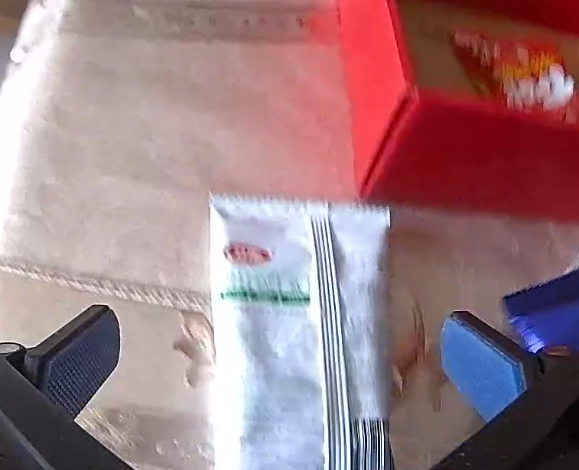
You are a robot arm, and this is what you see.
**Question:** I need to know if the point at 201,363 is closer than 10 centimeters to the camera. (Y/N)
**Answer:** N.

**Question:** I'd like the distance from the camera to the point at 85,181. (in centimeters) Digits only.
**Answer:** 22.8

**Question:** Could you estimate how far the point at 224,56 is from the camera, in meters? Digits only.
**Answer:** 0.283

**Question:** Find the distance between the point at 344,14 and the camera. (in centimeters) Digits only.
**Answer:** 30.6

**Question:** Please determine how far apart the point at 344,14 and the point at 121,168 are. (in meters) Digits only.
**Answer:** 0.158

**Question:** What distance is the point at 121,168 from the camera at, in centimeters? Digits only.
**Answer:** 23.5

